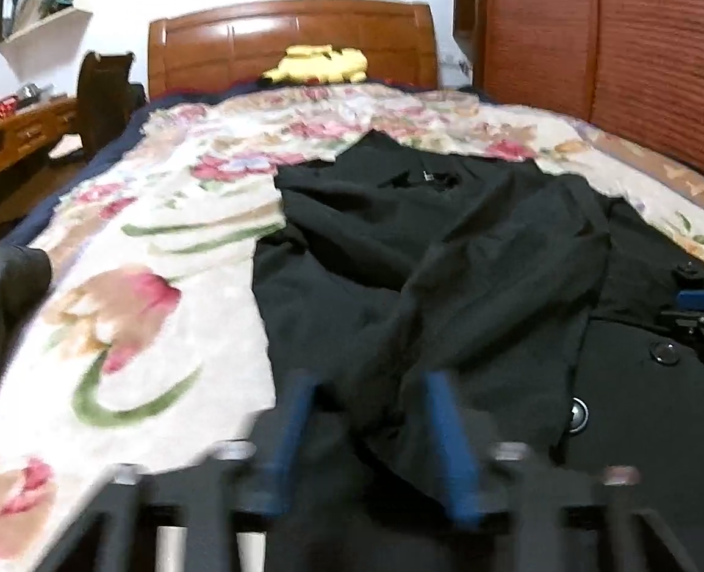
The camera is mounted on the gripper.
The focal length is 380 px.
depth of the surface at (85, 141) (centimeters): 91.2
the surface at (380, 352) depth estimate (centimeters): 19.1
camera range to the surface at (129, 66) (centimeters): 109.7
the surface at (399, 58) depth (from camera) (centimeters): 164.9
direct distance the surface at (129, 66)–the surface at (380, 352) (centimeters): 155.2
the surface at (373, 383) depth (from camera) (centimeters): 18.1
